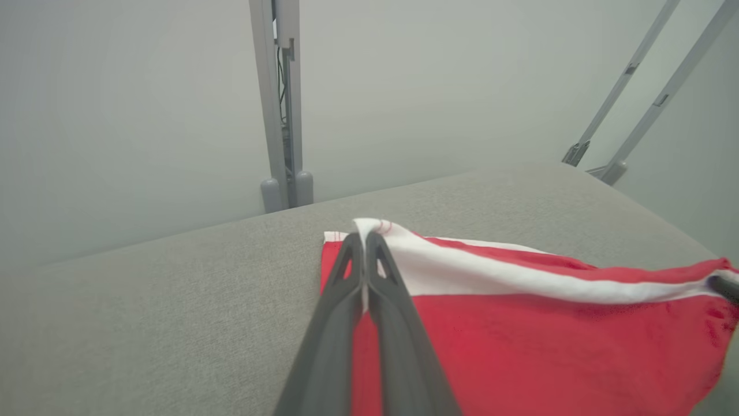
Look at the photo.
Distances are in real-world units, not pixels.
Point [138, 74] and point [333, 53] are 29.5 cm apart.
The distance from the camera to point [55, 308] is 22.9 cm.
Of point [138, 74] and point [333, 53], the lower depth value goes to point [138, 74].
Comparing point [127, 97] and point [223, 385], the more distant object is point [127, 97].
Between point [216, 177] and point [217, 399], the one more in the foreground is point [217, 399].
Point [223, 385] and point [127, 97] sit about 42.5 cm from each other.
